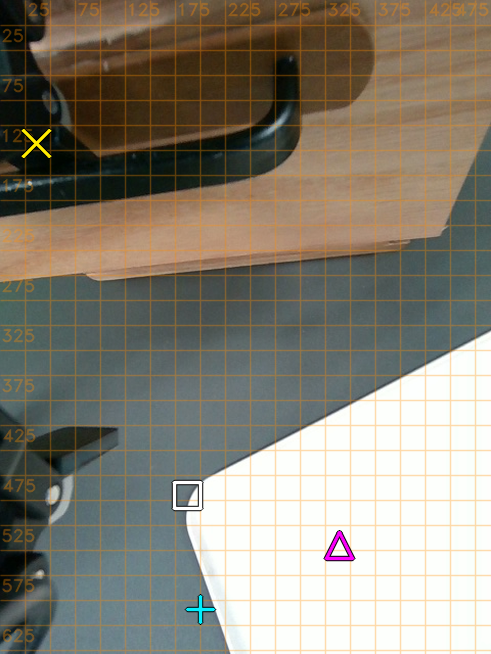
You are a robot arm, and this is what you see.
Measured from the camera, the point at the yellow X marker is 4.2 in away.
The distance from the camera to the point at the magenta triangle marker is 12.1 in.
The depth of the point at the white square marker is 13.8 in.
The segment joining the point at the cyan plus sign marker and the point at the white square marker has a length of 3.4 in.
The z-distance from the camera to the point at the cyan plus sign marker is 12.5 in.
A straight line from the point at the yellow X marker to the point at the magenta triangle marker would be 12.9 in long.
